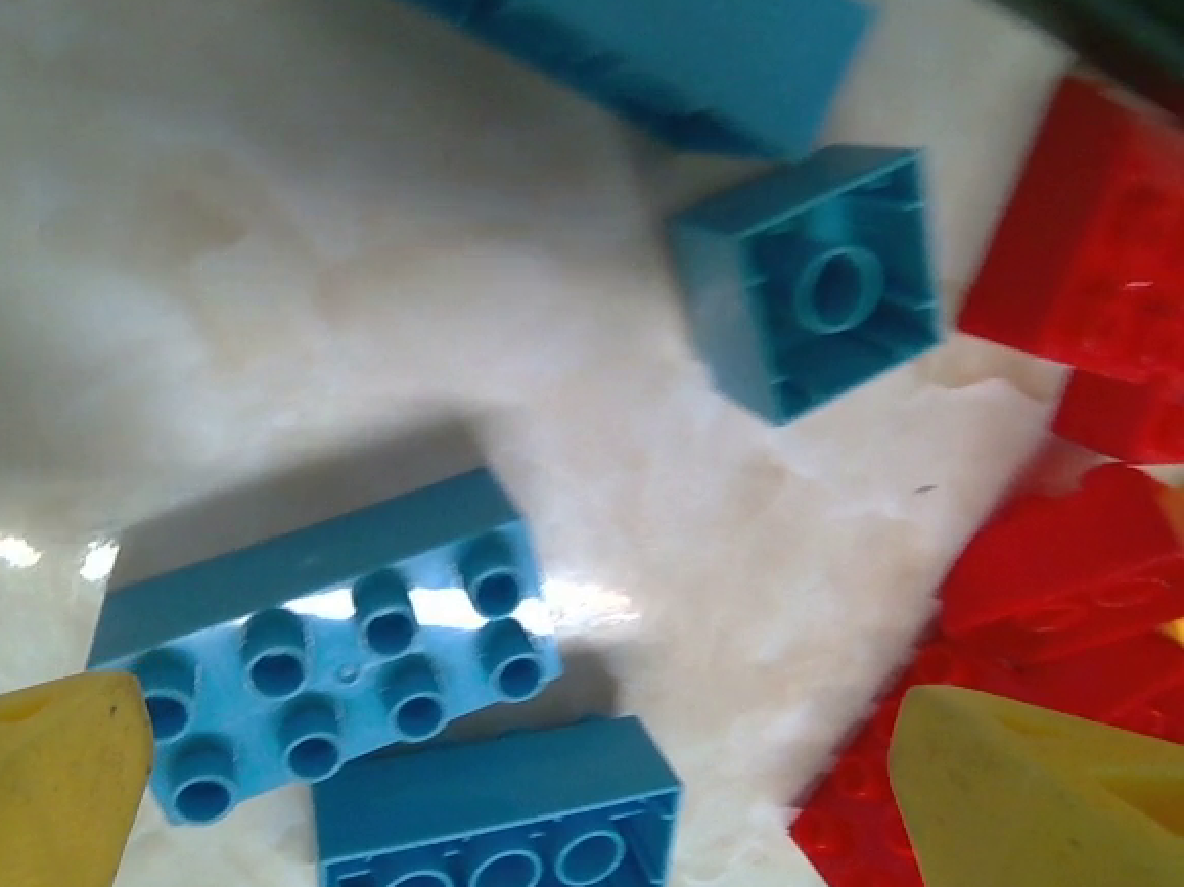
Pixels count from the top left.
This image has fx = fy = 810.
If this photo were flipped top to bottom, which half would the light blue lego at [804, 274] appear in, right or left?
(A) left (B) right
Answer:
(B)
In pixel coordinates, is x of the long blue lego at [332, 642] minus x of the light blue lego at [804, 274] positive or negative?
(A) negative (B) positive
Answer:
(A)
